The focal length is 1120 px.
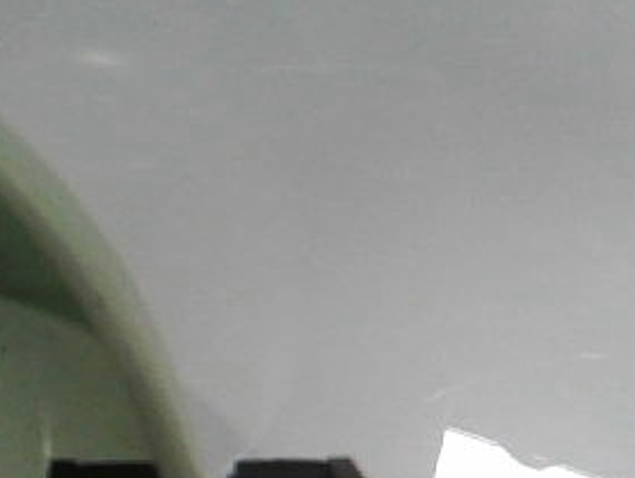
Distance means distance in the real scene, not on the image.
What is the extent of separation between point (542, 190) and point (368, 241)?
0.032 metres

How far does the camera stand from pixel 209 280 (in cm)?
21.1

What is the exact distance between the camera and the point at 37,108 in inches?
8.19

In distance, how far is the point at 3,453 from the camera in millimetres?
163

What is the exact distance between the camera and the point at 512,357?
0.210 metres

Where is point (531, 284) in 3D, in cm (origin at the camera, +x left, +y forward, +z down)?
(-3.8, 20.8, 0.8)

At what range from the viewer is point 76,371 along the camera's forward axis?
16.4cm

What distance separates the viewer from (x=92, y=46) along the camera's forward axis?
207mm

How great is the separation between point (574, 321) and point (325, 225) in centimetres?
4.7

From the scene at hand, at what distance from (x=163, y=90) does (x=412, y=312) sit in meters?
0.062

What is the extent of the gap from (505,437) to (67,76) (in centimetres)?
10.5

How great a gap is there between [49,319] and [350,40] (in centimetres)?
7.8

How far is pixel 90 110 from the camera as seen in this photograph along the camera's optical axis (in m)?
0.208

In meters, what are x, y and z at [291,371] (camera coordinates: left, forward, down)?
(0.005, 0.213, 0.025)

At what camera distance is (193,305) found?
0.211 meters

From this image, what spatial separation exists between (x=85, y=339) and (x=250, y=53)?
0.068m

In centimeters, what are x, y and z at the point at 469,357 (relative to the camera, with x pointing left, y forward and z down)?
(-2.7, 21.1, 2.2)

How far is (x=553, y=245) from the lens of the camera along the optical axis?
0.680 ft
